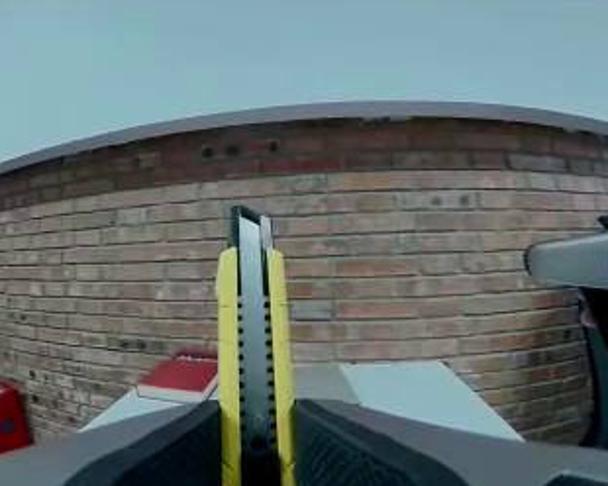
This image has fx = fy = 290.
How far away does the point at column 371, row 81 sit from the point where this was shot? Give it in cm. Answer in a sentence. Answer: In this image, the depth of the point at column 371, row 81 is roughly 66.7 cm.
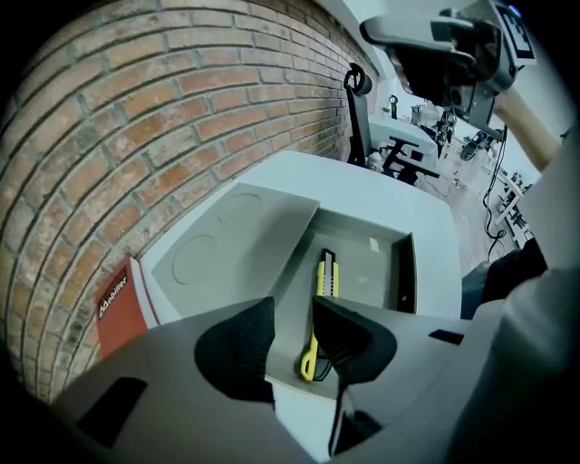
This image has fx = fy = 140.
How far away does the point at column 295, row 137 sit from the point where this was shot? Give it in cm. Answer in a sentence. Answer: In this image, the depth of the point at column 295, row 137 is roughly 51.6 cm.
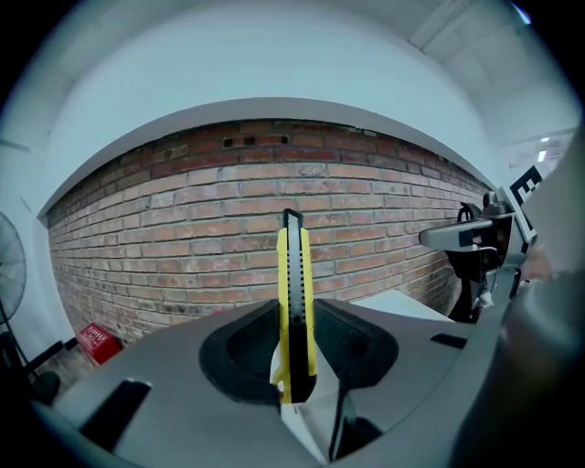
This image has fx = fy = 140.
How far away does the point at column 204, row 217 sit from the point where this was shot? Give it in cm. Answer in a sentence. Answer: In this image, the depth of the point at column 204, row 217 is roughly 39.5 cm.
